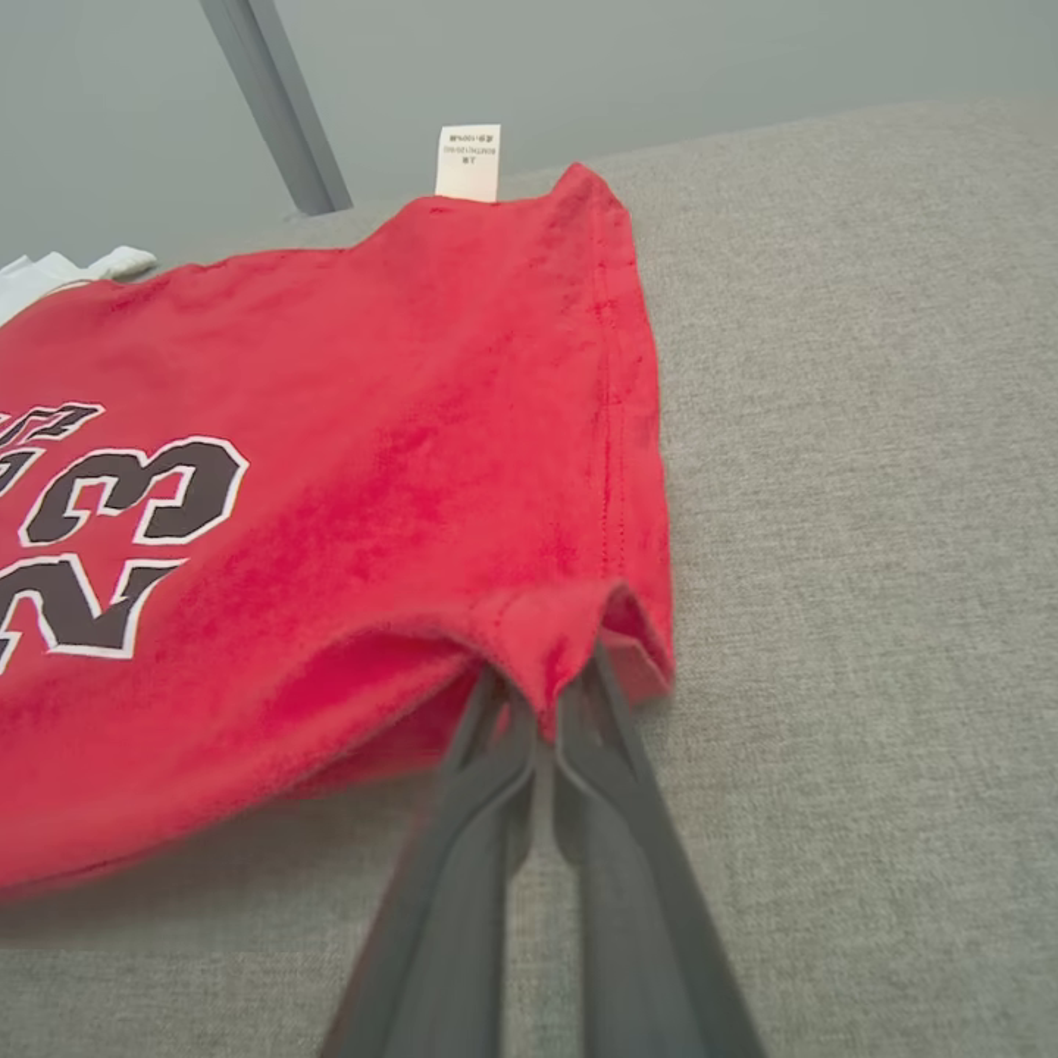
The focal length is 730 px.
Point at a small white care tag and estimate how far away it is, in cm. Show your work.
Location: (466, 141)
Edges: (465, 199), (469, 126)
Apparent span = √((469 - 465)² + (199 - 126)²) = 73 px
Physical span ≈ 3.2 cm
Depth = focal length × physical span / apparent span = 730 × 3.2 / 73 = 32.0 cm
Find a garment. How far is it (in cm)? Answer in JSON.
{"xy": [113, 563], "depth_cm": 21.5}
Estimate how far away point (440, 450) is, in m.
0.217
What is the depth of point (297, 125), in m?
0.606
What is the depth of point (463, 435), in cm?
21.9
